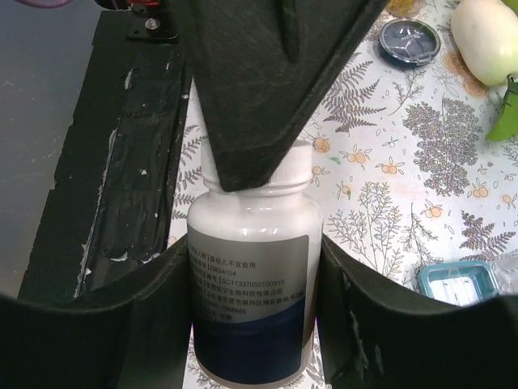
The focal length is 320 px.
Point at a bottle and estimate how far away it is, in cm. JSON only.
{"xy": [254, 239], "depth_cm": 9.7}
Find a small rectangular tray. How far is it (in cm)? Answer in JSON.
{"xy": [463, 284], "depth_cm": 29.2}
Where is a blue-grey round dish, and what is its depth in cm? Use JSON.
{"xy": [409, 42], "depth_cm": 39.2}
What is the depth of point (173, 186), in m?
0.336
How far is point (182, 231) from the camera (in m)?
0.314
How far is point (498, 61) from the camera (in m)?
0.351
